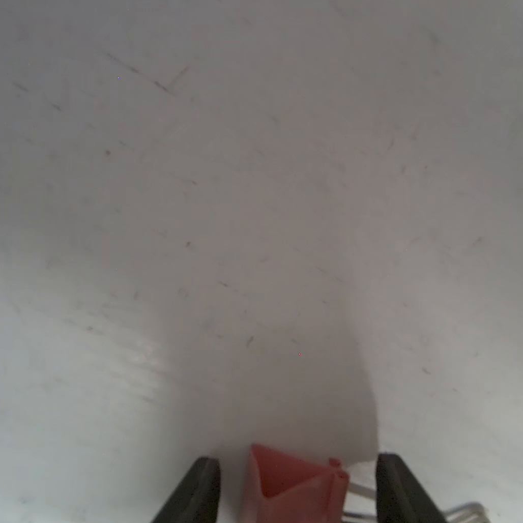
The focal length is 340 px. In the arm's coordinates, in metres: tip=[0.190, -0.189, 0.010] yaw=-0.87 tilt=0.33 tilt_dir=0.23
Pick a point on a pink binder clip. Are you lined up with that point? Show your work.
Pink binder clip: at (293, 500)
Going straight down, the gripper lands at: (299, 467)
Offset right in the picture ≈ -0.003 m
Offset up in the picture ≈ -0.002 m
Picture right, in the arm's axes = (cos(yaw), sin(yaw)) = (cos(-0.87), sin(-0.87)) = (0.645, -0.764)
Picture up, in the arm's axes = (-sin(yaw), cos(yaw)) = (0.764, 0.645)
Move = offset right · picture right + offset up · picture up = -0.003 · (0.645, -0.764) + (-0.002) · (0.764, 0.645) = (-0.003, 0.001) m
Target = tip + move = (0.190, -0.189) + (-0.003, 0.001) = (0.187, -0.188) m
Length of the move = √((-0.003)² + 0.001²) = 0.003 m
Lined up (within 0.02 m)? 0.003 < 0.02, so yes
